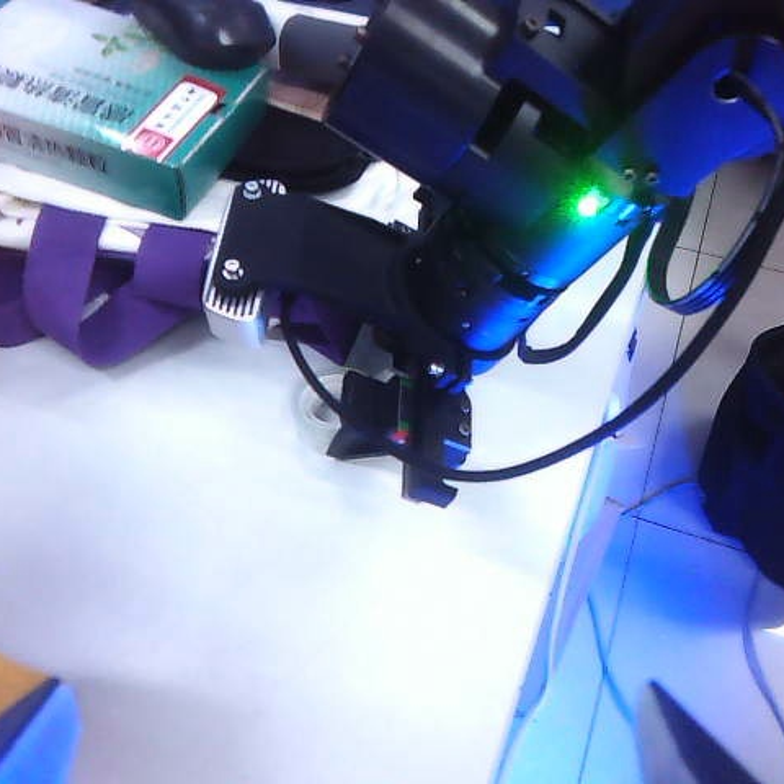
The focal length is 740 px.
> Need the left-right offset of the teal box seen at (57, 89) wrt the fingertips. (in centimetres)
18.3 centimetres to the left
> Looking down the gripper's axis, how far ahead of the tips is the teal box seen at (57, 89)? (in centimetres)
~34.7 centimetres
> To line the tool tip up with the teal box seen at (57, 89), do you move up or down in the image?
Up
